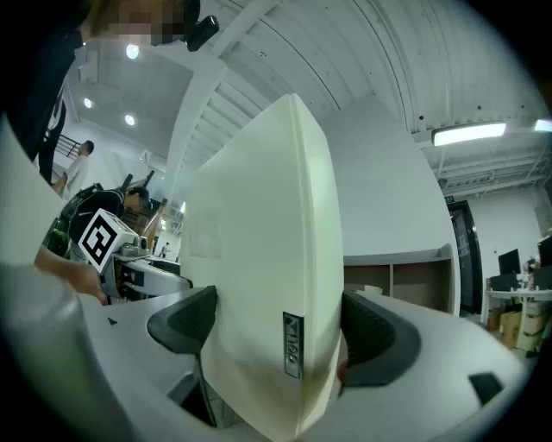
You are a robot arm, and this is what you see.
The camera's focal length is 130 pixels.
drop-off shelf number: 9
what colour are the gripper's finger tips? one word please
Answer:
black
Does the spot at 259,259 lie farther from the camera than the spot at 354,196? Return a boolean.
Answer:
False
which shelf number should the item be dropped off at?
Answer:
it should go to shelf number 9.
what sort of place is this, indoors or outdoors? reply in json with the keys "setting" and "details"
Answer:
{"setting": "indoors", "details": "a workspace or office-like room with ceiling lights and desks"}
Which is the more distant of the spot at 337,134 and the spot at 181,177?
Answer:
The spot at 181,177.
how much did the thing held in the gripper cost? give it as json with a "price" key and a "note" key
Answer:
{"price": null, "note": "can't tell the price from a photo"}
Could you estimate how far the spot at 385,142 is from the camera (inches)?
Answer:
27.2 inches.
